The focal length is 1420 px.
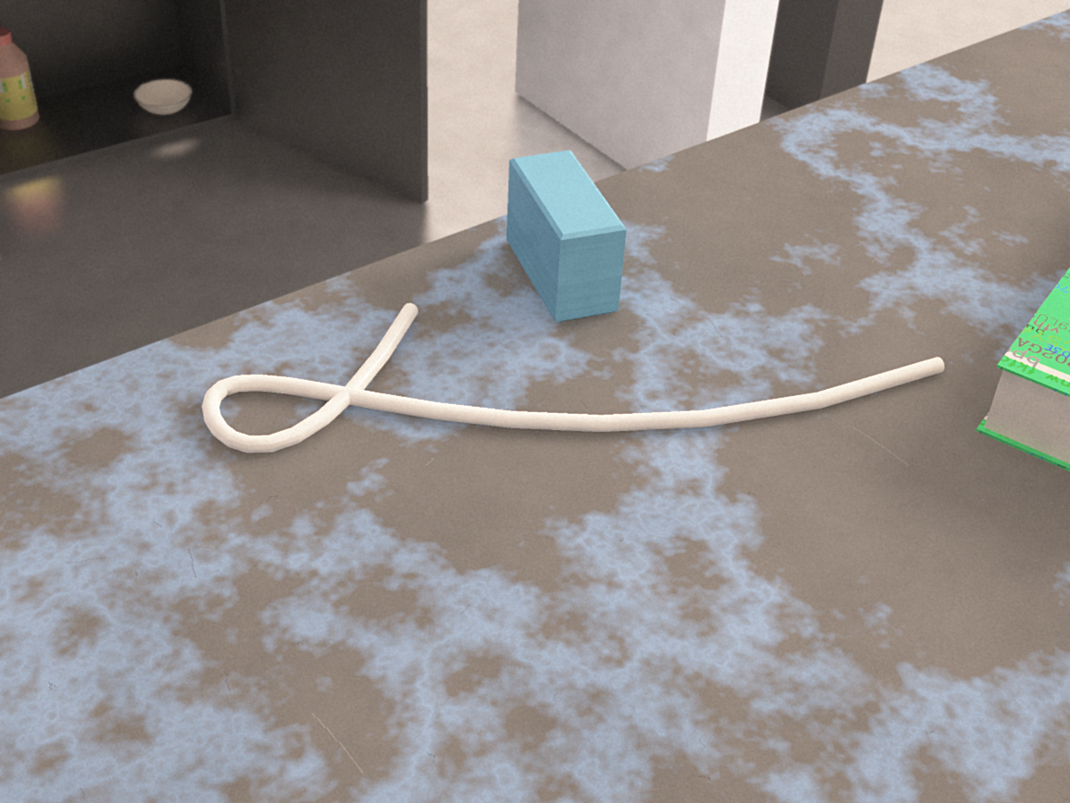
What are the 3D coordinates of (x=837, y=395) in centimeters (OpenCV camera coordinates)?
(9.0, -0.2, 42.1)

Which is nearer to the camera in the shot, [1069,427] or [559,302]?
[1069,427]

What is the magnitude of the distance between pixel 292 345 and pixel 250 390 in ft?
0.083

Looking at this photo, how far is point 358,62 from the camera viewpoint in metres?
1.871

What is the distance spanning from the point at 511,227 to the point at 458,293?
0.104 ft

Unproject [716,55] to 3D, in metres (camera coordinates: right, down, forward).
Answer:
(0.228, -0.435, 1.790)

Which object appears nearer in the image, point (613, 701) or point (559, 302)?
point (613, 701)

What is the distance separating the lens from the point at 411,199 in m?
1.945

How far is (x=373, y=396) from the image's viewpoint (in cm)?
41.0

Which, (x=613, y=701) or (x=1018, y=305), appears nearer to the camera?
(x=613, y=701)

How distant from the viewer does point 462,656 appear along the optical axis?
1.131ft

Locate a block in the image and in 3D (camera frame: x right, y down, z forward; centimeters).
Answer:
(564, 235), at (0.9, -5.0, 42.8)

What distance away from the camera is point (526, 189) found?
450mm

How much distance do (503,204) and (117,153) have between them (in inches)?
21.88

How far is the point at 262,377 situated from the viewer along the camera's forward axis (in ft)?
1.359

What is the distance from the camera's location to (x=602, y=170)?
6.662 ft

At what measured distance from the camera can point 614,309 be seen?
45.2 centimetres
